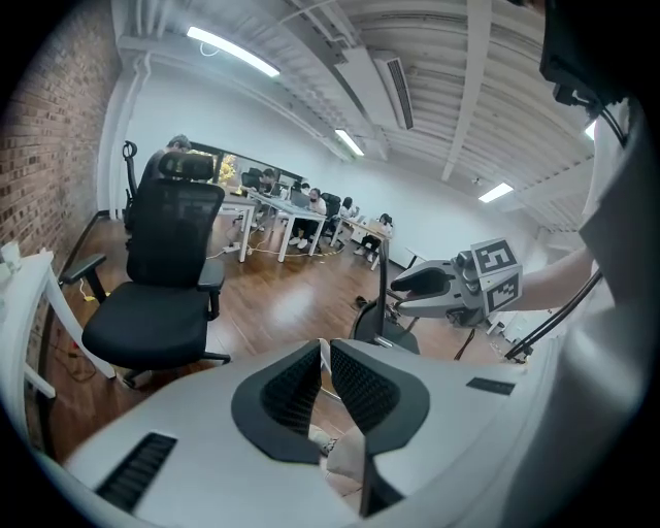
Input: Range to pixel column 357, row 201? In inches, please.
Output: 177.9 inches.
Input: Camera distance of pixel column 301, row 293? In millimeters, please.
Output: 1730 millimeters.
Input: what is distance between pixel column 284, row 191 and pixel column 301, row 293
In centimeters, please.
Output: 164.1 centimeters.
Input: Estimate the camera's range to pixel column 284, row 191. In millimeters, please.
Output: 2325 millimeters.
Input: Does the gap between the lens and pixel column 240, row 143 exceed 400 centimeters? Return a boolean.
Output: False
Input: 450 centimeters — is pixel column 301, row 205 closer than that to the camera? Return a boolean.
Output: True
